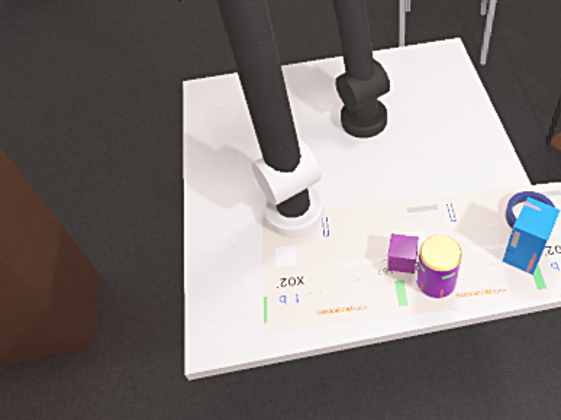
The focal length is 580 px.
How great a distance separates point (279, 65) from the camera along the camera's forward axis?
910 mm

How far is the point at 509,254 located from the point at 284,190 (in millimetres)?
437

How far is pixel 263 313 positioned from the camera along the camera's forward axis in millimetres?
1094

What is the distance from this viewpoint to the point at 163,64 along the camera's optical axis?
2848mm

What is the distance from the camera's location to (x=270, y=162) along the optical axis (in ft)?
3.434

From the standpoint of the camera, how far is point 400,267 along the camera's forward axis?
1.083 meters

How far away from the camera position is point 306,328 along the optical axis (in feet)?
3.490

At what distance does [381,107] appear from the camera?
1315mm

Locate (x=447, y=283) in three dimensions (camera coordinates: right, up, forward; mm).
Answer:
(296, -131, 1006)

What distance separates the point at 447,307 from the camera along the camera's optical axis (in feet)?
3.418

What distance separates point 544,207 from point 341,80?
1.637 ft

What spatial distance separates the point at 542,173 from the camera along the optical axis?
2.154 metres

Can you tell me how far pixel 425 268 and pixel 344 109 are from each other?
48.9 centimetres

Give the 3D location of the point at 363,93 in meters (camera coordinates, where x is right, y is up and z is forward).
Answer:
(0.175, 0.248, 1.208)

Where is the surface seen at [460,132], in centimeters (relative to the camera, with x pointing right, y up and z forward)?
(41.2, 17.8, 128.3)
